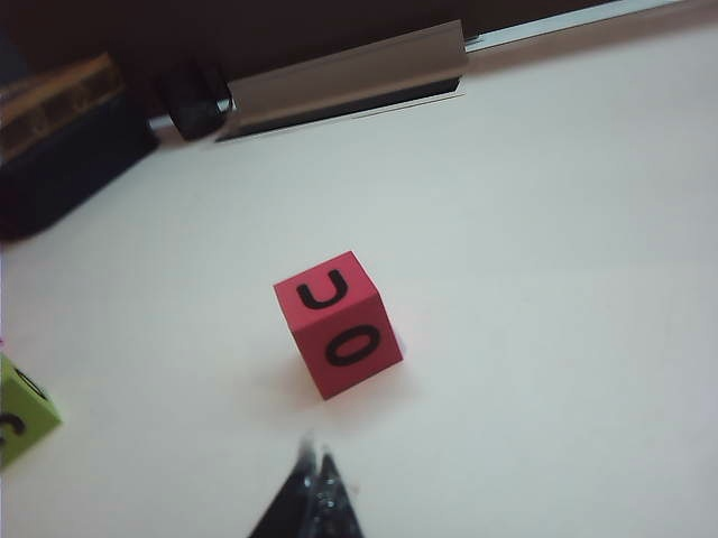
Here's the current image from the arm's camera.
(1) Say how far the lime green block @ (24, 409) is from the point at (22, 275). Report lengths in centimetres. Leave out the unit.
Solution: 33.1
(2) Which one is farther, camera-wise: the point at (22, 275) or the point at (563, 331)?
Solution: point at (22, 275)
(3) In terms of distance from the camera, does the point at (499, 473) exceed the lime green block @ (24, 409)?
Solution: No.
